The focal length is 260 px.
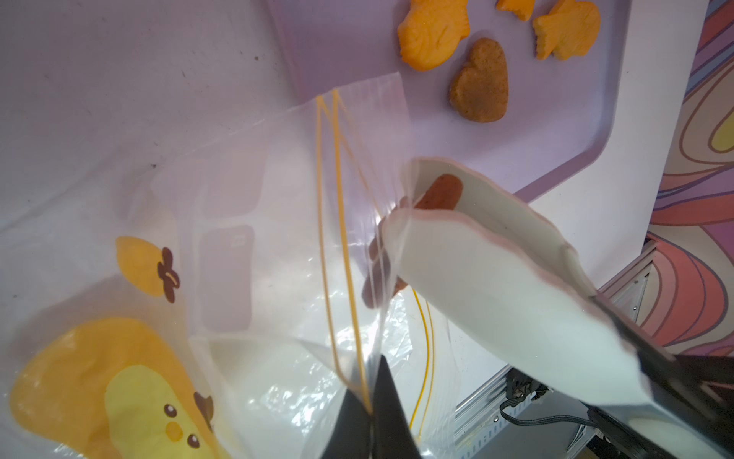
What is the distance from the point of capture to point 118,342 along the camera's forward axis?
0.131 metres

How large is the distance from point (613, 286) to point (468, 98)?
494 mm

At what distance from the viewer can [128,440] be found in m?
0.131

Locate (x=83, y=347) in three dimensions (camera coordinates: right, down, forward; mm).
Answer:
(-135, 54, 122)

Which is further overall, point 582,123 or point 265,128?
point 582,123

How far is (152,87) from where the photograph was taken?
0.116 metres

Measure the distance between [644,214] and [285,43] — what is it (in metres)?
0.595

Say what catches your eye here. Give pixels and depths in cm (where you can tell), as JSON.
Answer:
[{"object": "resealable bag", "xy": [237, 278]}, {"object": "brown heart", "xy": [480, 81], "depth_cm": 18.5}, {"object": "brown star cookie", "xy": [440, 192]}, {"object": "lilac tray", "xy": [337, 39], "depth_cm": 14.3}]

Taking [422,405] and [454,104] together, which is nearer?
[454,104]

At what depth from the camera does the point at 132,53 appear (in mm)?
110

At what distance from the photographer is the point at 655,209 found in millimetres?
458

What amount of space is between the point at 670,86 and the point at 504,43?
0.324m

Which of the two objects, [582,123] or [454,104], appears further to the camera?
[582,123]

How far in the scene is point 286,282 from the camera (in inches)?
6.60

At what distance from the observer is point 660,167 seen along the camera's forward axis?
400 mm

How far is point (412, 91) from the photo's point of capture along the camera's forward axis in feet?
0.572

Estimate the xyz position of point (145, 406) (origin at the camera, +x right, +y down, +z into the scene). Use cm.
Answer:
(-12.0, 9.2, 13.8)

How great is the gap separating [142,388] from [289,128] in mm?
154
